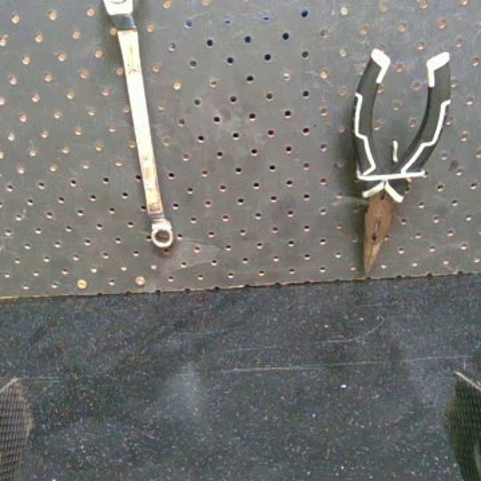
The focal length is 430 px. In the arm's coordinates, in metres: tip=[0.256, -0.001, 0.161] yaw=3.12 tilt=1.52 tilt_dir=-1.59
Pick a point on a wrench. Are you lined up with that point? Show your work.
Wrench: at (139, 122)
Going straight down, the gripper lands: below the image
Offset right in the image ≈ -0.079 m
Offset up in the image ≈ 0.246 m
Image right, in the arm's axes = (cos(yaw), sin(yaw)) = (cos(3.12), sin(3.12)) = (-1.000, 0.022)
Image up, in the arm's axes = (-sin(yaw), cos(yaw)) = (-0.022, -1.000)
Move = offset right × image right + offset up × image up = -0.079 × (-1.000, 0.022) + 0.246 × (-0.022, -1.000) = (0.074, -0.248) m
Goal = tip + move = (0.256, -0.001) + (0.074, -0.248) = (0.330, -0.249) m
Distance to move = √(0.074² + (-0.248)²) = 0.259 m
Lined up (within 0.02 m)? 0.259 ≥ 0.02, so no
